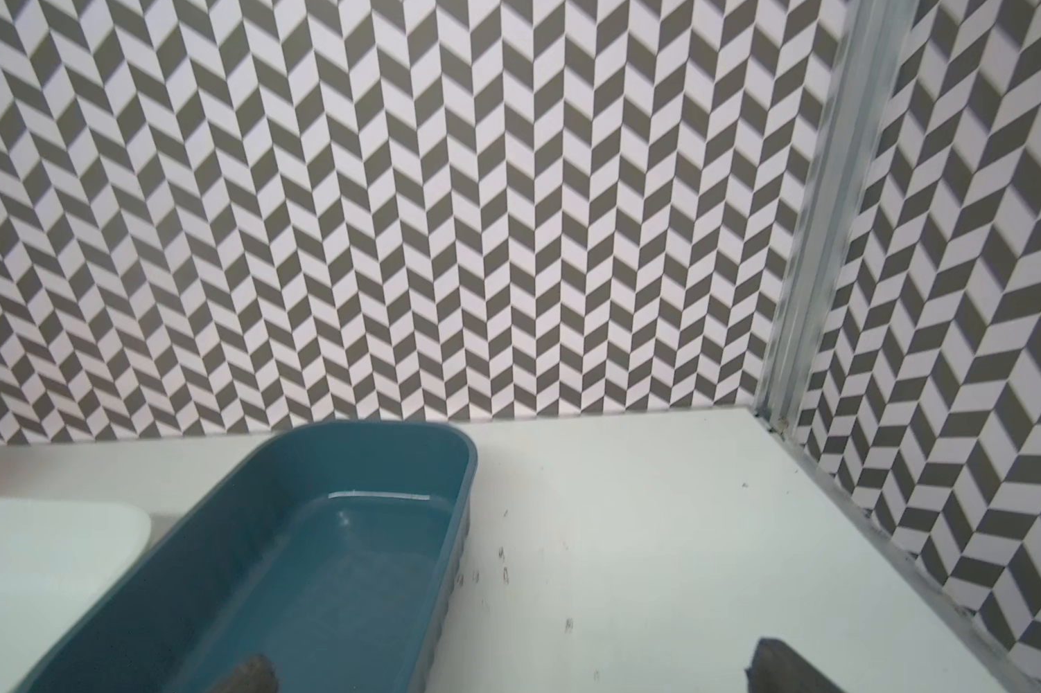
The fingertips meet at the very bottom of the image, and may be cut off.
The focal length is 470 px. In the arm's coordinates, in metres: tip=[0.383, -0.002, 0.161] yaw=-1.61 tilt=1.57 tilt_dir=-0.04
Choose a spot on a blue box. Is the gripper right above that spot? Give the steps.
Blue box: pixel (287, 587)
Spot straight below the gripper: below the image
Offset right in the image ≈ -0.124 m
Offset up in the image ≈ 0.151 m
Image right, in the arm's axes = (cos(yaw), sin(yaw)) = (cos(-1.61), sin(-1.61)) = (-0.039, -0.999)
Image up, in the arm's axes = (-sin(yaw), cos(yaw)) = (0.999, -0.039)
Move = offset right * image right + offset up * image up = -0.124 * (-0.039, -0.999) + 0.151 * (0.999, -0.039) = (0.156, 0.118) m
Goal = tip + move = (0.383, -0.002) + (0.156, 0.118) = (0.539, 0.116) m
Distance to move = sqrt(0.156^2 + 0.118^2) = 0.196 m
Lined up (within 0.02 m)? 0.196 >= 0.02, so no
